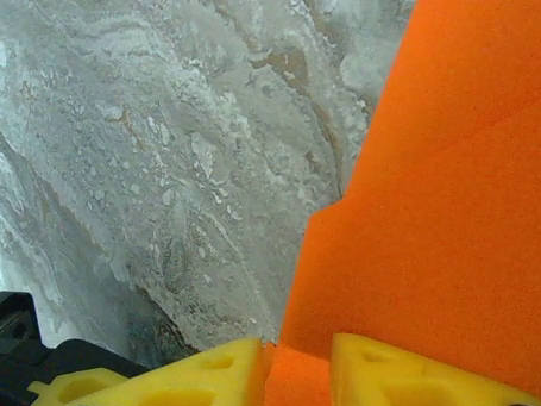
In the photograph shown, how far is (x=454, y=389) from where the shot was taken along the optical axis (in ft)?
0.23

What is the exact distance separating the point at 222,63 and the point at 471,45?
55 millimetres

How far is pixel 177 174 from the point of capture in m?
0.12

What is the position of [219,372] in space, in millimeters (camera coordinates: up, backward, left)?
(-27, -77, 8)

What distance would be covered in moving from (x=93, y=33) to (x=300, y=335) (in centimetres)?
10.3

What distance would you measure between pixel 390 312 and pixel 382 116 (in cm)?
3.5

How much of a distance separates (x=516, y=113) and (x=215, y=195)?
2.77 inches

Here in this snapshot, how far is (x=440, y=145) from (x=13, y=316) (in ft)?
0.48

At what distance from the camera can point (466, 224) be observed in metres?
0.07

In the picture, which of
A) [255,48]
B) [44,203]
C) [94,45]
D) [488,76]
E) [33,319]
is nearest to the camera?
[488,76]

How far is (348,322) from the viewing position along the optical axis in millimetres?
90

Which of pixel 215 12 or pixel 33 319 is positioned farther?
pixel 33 319

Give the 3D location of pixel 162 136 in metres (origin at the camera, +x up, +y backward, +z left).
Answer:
(0.017, -0.123, 0.028)

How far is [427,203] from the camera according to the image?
7.3cm

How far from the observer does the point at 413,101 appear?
2.81 inches

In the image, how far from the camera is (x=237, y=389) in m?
0.07

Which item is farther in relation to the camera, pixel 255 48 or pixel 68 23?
pixel 68 23

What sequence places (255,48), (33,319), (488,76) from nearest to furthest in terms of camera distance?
(488,76) → (255,48) → (33,319)

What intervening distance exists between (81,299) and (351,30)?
0.15 meters

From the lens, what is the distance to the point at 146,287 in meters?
0.14

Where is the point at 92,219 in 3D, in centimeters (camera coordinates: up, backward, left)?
(-0.5, -16.0, 6.0)

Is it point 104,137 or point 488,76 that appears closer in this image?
point 488,76

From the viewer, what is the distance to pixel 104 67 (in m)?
0.14
